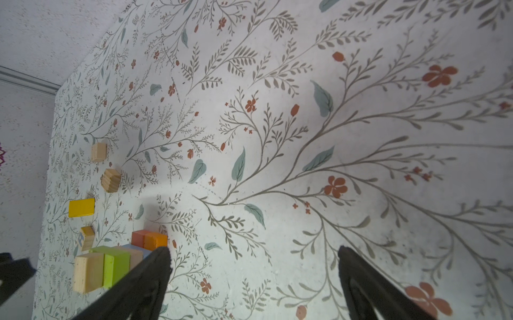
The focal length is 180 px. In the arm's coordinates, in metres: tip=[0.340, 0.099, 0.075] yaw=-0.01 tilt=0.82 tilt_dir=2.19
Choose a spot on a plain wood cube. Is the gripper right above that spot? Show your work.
Plain wood cube: pixel (88, 276)
Going straight down, the gripper lands at: (293, 232)
Error right in the image ≈ -0.181 m
Error up in the image ≈ -0.044 m
Image right, in the arm's axes = (cos(yaw), sin(yaw)) = (cos(-0.01), sin(-0.01)) = (1.000, -0.010)
Image up, in the arm's axes = (-sin(yaw), cos(yaw)) = (0.010, 1.000)
Move = error right × image right + error up × image up = -0.181 × (1.000, -0.010) + (-0.044) × (0.010, 1.000) = (-0.181, -0.042) m
Target = tip + move = (0.340, 0.099) + (-0.181, -0.042) = (0.159, 0.057) m
Distance to move = √((-0.181)² + (-0.042)²) = 0.186 m
Lined up (within 0.02 m)? 0.186 ≥ 0.02, so no
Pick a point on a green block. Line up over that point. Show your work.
Green block: pixel (116, 261)
Going straight down, the gripper lands at: (293, 232)
Error right in the image ≈ -0.163 m
Error up in the image ≈ -0.034 m
Image right, in the arm's axes = (cos(yaw), sin(yaw)) = (cos(-0.01), sin(-0.01)) = (1.000, -0.010)
Image up, in the arm's axes = (-sin(yaw), cos(yaw)) = (0.010, 1.000)
Move = error right × image right + error up × image up = -0.163 × (1.000, -0.010) + (-0.034) × (0.010, 1.000) = (-0.163, -0.032) m
Target = tip + move = (0.340, 0.099) + (-0.163, -0.032) = (0.177, 0.067) m
Distance to move = √((-0.163)² + (-0.032)²) = 0.166 m
Lined up before the move (within 0.02 m)? 0.166 ≥ 0.02, so no
